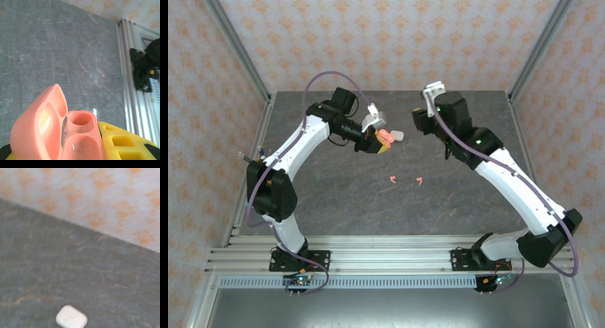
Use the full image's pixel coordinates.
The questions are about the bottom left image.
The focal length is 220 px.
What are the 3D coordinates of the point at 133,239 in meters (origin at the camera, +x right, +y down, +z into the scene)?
(0.148, -0.023, 0.611)

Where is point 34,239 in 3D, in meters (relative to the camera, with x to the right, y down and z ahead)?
(-0.119, -0.021, 0.609)

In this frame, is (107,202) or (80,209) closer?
(107,202)

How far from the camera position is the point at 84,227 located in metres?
0.651

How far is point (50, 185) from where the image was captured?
0.608 metres

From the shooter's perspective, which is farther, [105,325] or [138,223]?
[138,223]

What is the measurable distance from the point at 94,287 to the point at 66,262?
98mm

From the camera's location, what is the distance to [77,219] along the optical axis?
2.124 ft

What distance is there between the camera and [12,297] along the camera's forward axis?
0.492m

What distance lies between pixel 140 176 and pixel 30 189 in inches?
12.38

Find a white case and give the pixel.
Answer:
[71, 319]

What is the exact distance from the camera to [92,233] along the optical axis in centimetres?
63.5

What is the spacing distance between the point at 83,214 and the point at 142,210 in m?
0.168

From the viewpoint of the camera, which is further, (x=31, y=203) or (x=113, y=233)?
(x=31, y=203)

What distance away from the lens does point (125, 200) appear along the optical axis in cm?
54.1

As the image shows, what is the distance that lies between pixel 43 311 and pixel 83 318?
8.8 cm

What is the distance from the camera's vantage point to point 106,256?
0.583 meters

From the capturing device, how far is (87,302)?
19.32 inches
